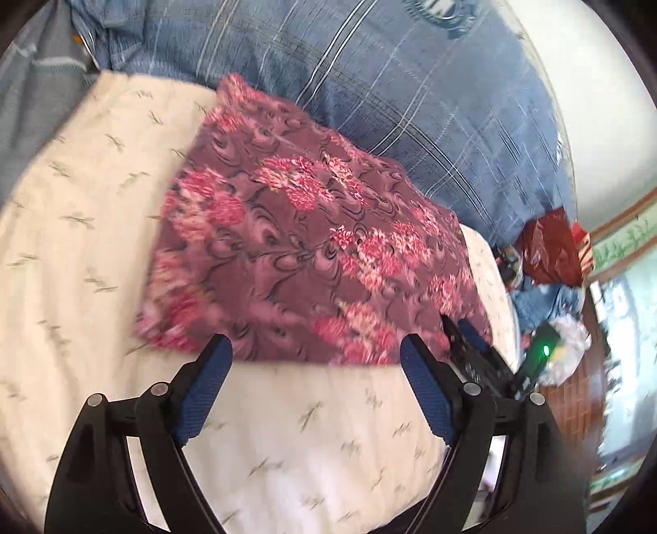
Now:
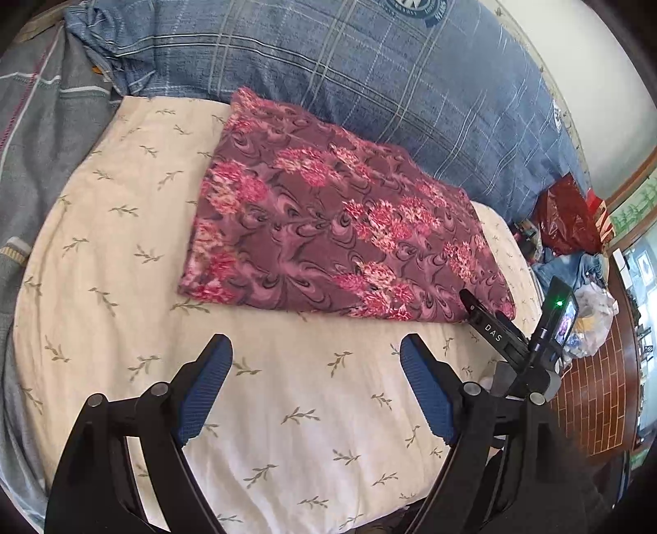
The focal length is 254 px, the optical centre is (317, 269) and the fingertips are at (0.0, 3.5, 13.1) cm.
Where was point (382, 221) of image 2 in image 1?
[372, 253]
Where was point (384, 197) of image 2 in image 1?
[377, 224]
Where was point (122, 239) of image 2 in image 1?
[71, 257]
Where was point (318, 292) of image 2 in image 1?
[294, 344]
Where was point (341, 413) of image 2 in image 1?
[310, 463]
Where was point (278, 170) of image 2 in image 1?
[260, 185]
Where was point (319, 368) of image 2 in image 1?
[290, 420]
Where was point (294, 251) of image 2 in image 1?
[269, 289]
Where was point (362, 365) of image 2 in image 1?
[334, 416]
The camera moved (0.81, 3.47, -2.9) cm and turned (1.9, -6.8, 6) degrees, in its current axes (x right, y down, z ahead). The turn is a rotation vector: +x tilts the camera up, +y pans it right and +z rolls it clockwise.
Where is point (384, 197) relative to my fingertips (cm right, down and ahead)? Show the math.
Match in image 1: (377, 224)
Lens distortion: too large to triangulate
Depth ~ 25.2 cm
Right of the camera ~ 7.0 cm
Down from the camera ~ -7.6 cm
Offset = (right, down, depth) - fingertips = (7.0, -7.6, 25.2) - (0.0, 3.5, 13.1) = (7.0, -11.1, 12.1) cm
Between the fingers? no
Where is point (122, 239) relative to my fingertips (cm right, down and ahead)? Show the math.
Match in image 1: (71, 257)
Lens distortion: too large to triangulate
Depth ~ 14.5 cm
Right of the camera ~ -14.3 cm
Down from the camera ~ -2.2 cm
Offset = (right, down, depth) - fingertips = (-14.3, -2.2, 14.5) - (0.0, 3.5, 13.1) = (-14.3, -5.7, 1.4) cm
Between the fingers? no
